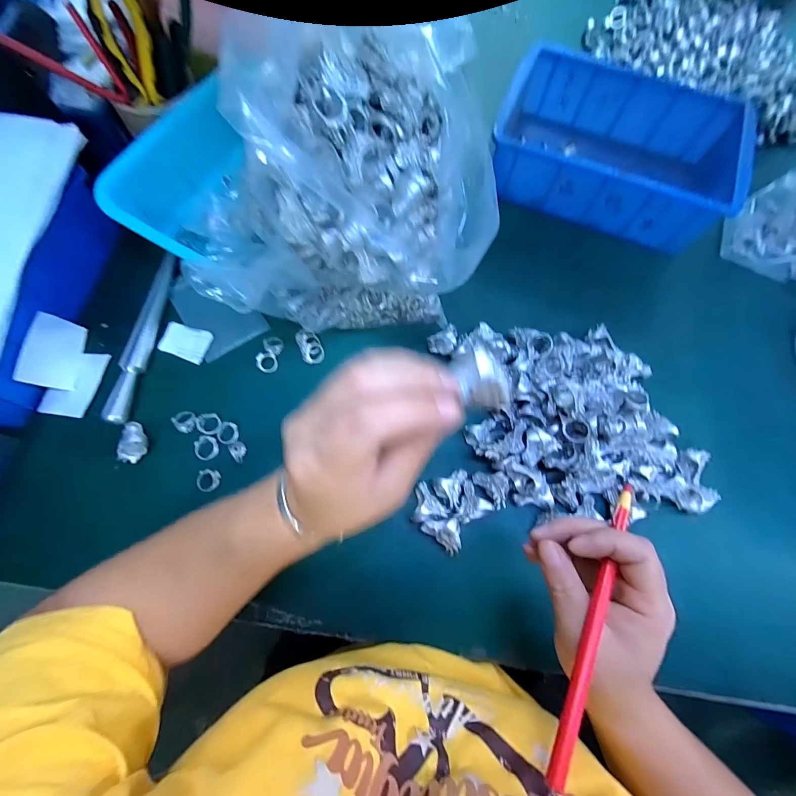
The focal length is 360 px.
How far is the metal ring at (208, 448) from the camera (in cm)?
36.6
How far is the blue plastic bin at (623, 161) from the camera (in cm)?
47.7
